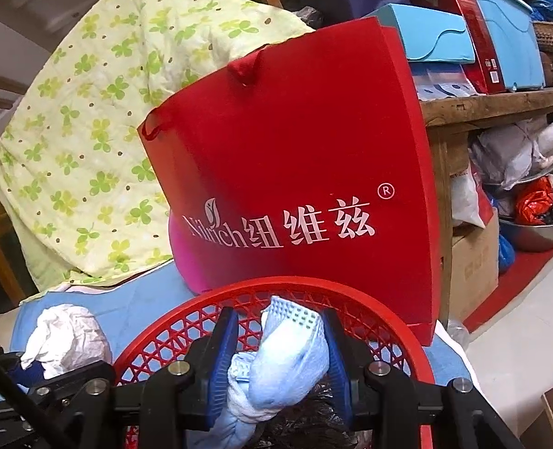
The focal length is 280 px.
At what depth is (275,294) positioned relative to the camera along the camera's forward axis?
250 mm

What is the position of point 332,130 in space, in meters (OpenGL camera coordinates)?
(0.042, 0.071, -0.202)

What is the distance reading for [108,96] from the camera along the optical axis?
0.919 m

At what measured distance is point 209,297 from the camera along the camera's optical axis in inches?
9.94

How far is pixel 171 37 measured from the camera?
705 mm

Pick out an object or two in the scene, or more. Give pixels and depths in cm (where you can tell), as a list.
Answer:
- paper wad (63,339): 11.0 cm
- tall red paper bag (303,182): 23.2 cm
- bunched light-blue face mask (285,371): 8.8 cm
- red mesh basket (368,297)
- metal bowl (543,233)

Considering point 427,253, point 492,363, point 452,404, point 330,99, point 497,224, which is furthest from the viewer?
point 497,224

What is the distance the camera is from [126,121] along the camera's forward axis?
0.957 m

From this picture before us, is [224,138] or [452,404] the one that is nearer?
[452,404]

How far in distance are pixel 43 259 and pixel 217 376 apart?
4.428ft

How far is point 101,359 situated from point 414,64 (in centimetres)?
58.8

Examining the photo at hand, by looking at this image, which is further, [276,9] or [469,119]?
[276,9]

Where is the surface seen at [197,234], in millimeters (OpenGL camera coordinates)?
(-107, -13, -373)

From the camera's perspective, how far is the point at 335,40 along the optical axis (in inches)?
6.58

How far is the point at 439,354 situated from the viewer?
265 millimetres

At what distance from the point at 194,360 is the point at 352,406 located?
51 mm

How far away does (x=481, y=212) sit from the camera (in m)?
0.603

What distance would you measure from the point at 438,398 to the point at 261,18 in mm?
773
